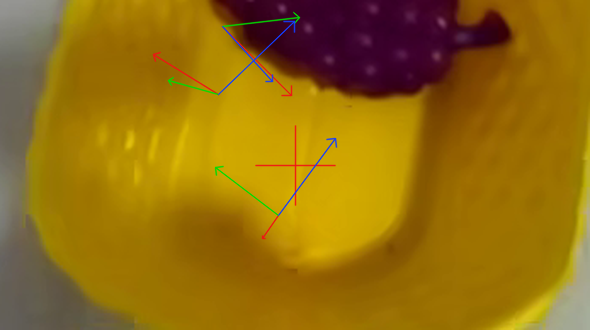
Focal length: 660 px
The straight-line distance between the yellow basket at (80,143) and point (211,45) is 4.3in.
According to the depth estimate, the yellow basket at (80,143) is 9.6in from the camera.
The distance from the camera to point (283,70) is 13.1in.
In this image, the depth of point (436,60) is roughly 11.3in.
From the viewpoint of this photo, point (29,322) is 12.9in away.
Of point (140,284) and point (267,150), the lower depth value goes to point (140,284).
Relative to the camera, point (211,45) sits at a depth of 13.1in.
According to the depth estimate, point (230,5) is 12.2in from the camera.
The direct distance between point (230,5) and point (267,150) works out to 2.9in.
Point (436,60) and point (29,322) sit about 9.7in from each other.
